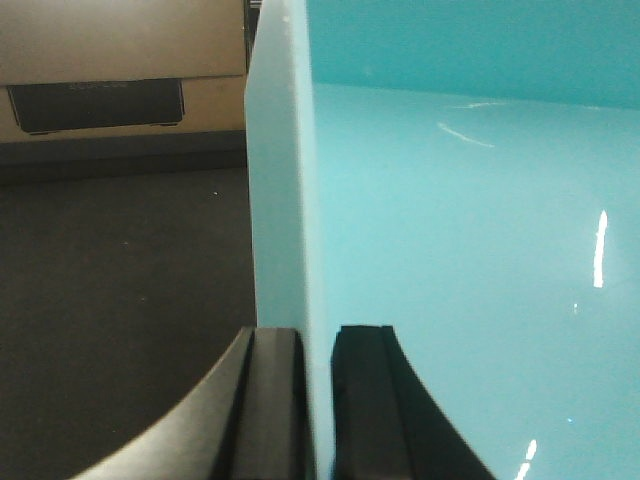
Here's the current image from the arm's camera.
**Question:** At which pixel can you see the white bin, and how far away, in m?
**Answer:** The camera can't see the white bin from here.

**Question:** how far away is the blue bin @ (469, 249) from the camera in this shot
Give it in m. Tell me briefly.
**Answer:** Roughly 0.229 metres from the viewpoint.

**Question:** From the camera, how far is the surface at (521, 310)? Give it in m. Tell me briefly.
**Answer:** 0.224 metres or so.

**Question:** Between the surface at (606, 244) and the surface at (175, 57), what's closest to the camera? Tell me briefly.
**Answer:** The closer one is the surface at (606, 244).

